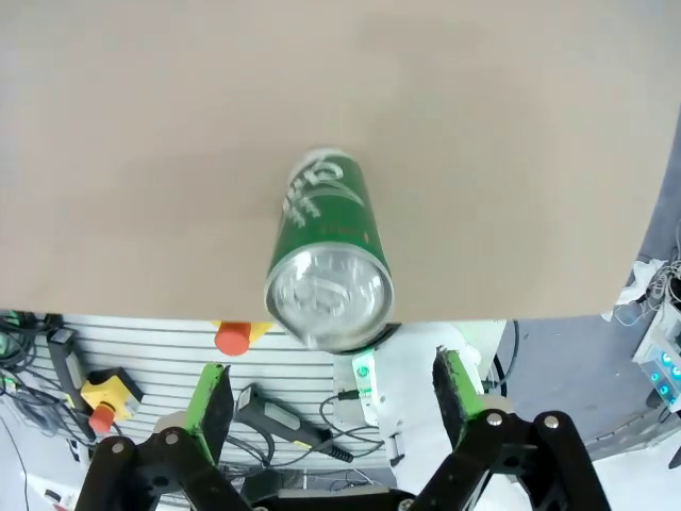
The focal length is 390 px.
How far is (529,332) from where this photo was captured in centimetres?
164.9

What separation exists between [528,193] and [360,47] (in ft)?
0.547

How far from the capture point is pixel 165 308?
1.042 ft

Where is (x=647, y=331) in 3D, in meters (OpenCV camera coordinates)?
(1.813, 0.397, 1.705)

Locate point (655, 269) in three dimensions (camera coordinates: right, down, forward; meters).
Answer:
(1.586, 0.028, 1.447)

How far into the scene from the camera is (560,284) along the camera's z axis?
0.320m

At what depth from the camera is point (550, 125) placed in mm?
241

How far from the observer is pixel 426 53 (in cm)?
21.7

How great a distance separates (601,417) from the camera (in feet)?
6.991

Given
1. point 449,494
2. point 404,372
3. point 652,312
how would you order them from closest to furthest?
1. point 449,494
2. point 404,372
3. point 652,312

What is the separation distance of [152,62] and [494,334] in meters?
0.521

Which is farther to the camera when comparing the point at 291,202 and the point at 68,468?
the point at 68,468

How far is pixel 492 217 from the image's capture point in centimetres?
28.1

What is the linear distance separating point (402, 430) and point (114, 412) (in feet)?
1.522

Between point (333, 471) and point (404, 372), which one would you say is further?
point (333, 471)

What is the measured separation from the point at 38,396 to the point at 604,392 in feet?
9.114

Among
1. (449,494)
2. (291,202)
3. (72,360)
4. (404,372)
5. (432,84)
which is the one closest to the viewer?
(449,494)

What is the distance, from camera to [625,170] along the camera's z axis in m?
0.258

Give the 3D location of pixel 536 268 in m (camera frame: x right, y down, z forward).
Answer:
(0.175, 0.004, 0.309)

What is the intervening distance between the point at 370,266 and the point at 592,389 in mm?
2500

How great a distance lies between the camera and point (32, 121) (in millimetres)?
218

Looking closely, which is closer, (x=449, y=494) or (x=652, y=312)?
(x=449, y=494)

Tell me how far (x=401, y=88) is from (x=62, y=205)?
0.282 m
